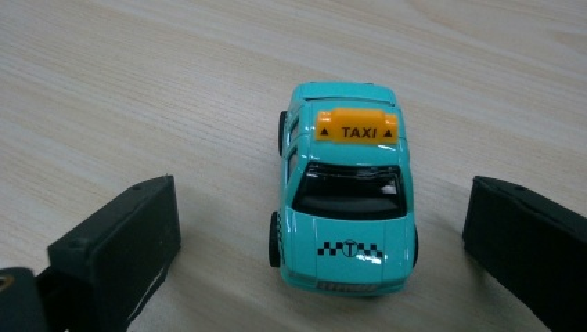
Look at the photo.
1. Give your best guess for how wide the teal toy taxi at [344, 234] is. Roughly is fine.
Approximately 34 mm.
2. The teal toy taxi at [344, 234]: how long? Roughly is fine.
About 61 mm.
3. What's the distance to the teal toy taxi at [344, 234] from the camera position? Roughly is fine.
The camera is 74 mm from the teal toy taxi at [344, 234].
